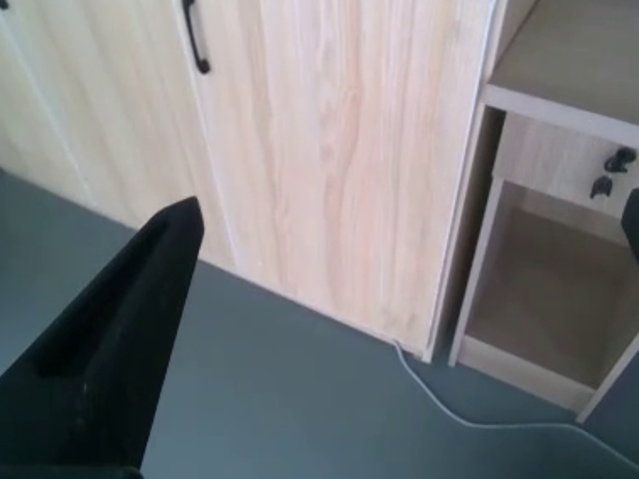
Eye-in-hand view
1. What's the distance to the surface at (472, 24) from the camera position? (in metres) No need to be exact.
0.54m
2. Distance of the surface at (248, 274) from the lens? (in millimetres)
1081mm
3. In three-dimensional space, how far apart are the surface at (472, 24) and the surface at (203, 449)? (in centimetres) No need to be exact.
78cm
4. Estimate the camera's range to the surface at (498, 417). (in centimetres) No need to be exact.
96cm
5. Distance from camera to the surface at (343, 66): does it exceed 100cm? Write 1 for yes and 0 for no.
0
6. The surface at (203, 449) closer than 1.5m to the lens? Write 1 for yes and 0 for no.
1
